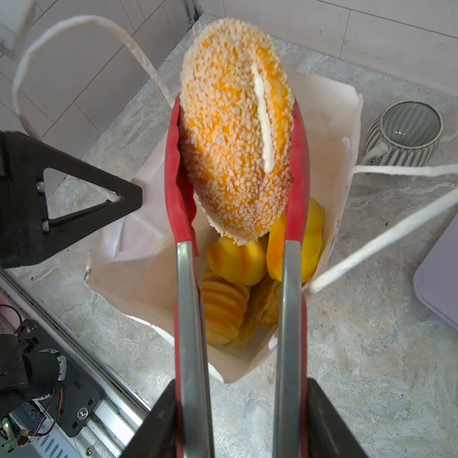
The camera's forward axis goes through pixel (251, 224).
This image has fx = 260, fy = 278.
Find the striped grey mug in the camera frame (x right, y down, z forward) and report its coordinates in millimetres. (269, -172, 424)
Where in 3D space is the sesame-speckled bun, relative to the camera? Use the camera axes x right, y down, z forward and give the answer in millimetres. (-2, -48, 103)
